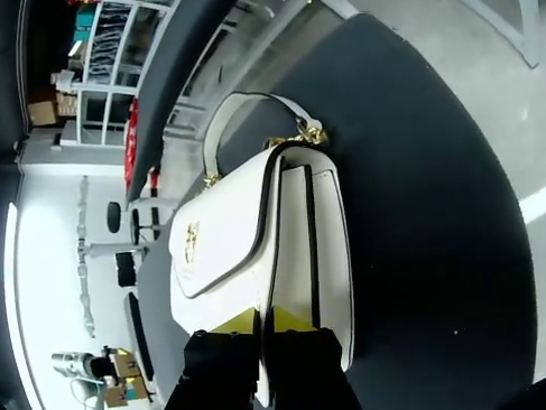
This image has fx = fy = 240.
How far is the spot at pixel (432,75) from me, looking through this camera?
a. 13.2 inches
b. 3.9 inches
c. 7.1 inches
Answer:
b
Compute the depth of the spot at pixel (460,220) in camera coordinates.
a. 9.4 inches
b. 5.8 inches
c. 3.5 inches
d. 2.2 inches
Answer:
c
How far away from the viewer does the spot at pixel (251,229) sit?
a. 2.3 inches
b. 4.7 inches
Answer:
b
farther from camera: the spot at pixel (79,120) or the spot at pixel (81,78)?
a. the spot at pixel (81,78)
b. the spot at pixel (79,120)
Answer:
b
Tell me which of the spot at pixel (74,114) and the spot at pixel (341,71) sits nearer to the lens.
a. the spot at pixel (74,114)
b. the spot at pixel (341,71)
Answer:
b
